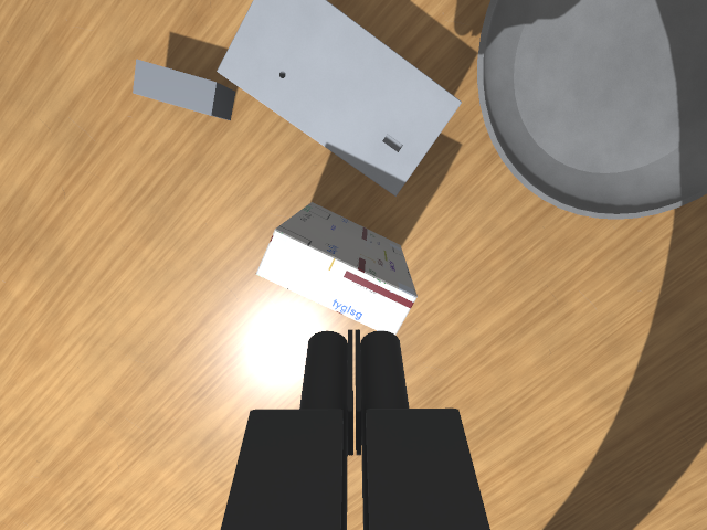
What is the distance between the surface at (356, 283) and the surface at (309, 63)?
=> 15.9 cm
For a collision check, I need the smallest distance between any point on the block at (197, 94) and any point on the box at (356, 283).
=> 10.1 cm
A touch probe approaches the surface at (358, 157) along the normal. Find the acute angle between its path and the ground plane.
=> 90°
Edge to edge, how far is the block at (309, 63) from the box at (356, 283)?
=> 4.3 cm
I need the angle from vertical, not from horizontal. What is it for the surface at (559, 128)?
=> 90°
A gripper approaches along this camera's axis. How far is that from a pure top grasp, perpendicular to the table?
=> 16°
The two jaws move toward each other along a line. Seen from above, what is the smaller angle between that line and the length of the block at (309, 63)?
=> 34°
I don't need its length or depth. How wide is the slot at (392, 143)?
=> 0.6 cm
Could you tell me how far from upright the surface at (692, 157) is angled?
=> 61°
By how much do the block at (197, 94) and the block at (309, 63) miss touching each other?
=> 1.0 cm
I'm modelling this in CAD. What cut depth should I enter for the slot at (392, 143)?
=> 0.6 cm
